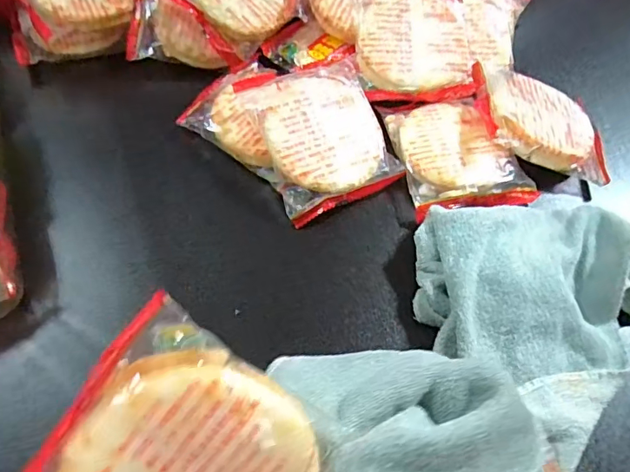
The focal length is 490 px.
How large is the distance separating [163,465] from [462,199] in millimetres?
240

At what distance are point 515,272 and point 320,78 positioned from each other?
0.175m

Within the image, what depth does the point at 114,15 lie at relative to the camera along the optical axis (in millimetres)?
372

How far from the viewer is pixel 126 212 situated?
318mm

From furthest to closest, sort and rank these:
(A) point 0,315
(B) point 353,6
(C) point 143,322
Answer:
(B) point 353,6 > (A) point 0,315 > (C) point 143,322

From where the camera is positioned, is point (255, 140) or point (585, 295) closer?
point (585, 295)

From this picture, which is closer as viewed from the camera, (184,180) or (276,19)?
(184,180)

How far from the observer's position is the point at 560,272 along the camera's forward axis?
0.272 metres

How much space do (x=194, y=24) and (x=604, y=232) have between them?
32.1cm

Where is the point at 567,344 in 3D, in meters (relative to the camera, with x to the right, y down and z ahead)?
(0.138, 0.059, 0.268)

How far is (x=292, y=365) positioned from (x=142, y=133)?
22.6 cm

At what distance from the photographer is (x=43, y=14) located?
14.27 inches

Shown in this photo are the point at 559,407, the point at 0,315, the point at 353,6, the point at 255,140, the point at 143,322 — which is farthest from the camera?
the point at 353,6

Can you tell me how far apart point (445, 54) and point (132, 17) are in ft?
0.782

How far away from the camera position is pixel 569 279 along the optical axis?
0.283 meters

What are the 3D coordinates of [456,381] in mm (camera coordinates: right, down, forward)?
(53, 54, 183)

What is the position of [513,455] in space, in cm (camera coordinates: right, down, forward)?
(7.1, 7.9, 17.5)

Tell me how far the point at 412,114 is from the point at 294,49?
109 mm

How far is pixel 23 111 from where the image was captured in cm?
36.2

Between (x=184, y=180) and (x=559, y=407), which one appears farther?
(x=184, y=180)

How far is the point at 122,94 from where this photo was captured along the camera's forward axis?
38.2 centimetres

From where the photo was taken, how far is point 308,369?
0.215 metres

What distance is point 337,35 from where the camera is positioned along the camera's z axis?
0.377 meters
